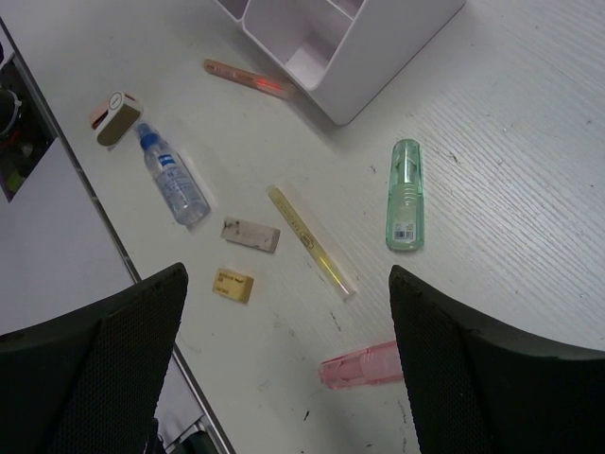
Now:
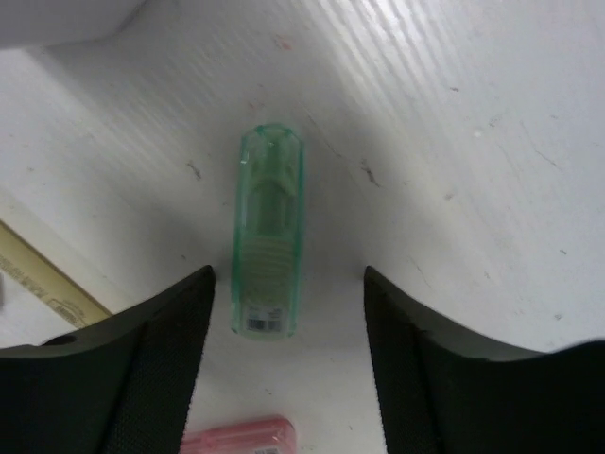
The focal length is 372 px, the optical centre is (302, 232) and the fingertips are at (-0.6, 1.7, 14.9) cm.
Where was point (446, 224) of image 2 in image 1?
[503, 177]
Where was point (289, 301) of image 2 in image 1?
[417, 220]
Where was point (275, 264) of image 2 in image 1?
[409, 198]
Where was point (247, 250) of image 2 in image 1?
[395, 192]
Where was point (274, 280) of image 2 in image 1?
[409, 206]
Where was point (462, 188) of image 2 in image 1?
[506, 157]
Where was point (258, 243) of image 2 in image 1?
[400, 188]
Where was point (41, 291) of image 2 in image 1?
[299, 227]
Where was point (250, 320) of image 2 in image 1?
[396, 232]
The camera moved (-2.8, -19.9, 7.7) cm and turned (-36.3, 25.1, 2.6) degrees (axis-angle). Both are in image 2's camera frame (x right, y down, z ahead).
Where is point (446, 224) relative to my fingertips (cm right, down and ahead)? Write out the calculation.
In image 1: (503, 177)
Lens distortion: small
Corrected for the turn = (503, 177) rotated by (36.3, -25.1, -2.6) degrees = (344, -112)
Disparity in y = -112 - 224 = -336 px
Pixels from centre = -112 - 232 = -344 px
Depth = (focal length · move down - pixels from centre · move ahead) / disparity = (372 · (-19.9) - (-344) · 7.7) / (-336) = (-7402.8 - (-2648.8)) / (-336) = -4754 / (-336) = 14.1 cm
Right of the camera = (x - centre x) · depth / focal length = (446 - 302) · 14.1 / 372 = 5.5 cm
Down from the camera = (y - centre y) · depth / focal length = (224 - 232) · 14.1 / 372 = -0.3 cm
From the fingertips = (right, down, depth) - fingertips = (5.5, -0.3, 14.1) - (-0.6, 1.7, 14.9) = (6.1, -2.0, -0.8) cm
Between the fingers? no
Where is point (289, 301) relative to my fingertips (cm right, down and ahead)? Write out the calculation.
In image 1: (417, 220)
Lens distortion: small
Corrected for the turn = (417, 220) rotated by (36.3, -25.1, -2.6) degrees = (245, -61)
Disparity in y = -61 - 301 = -362 px
Pixels from centre = -61 - 232 = -293 px
Depth = (focal length · move down - pixels from centre · move ahead) / disparity = (372 · (-19.9) - (-293) · 7.7) / (-362) = (-7402.8 - (-2256.1)) / (-362) = -5146.7 / (-362) = 14.2 cm
Right of the camera = (x - centre x) · depth / focal length = (289 - 302) · 14.2 / 372 = -0.5 cm
Down from the camera = (y - centre y) · depth / focal length = (301 - 232) · 14.2 / 372 = 2.6 cm
From the fingertips = (right, down, depth) - fingertips = (-0.5, 2.6, 14.2) - (-0.6, 1.7, 14.9) = (0.1, 0.9, -0.7) cm
Between the fingers? yes
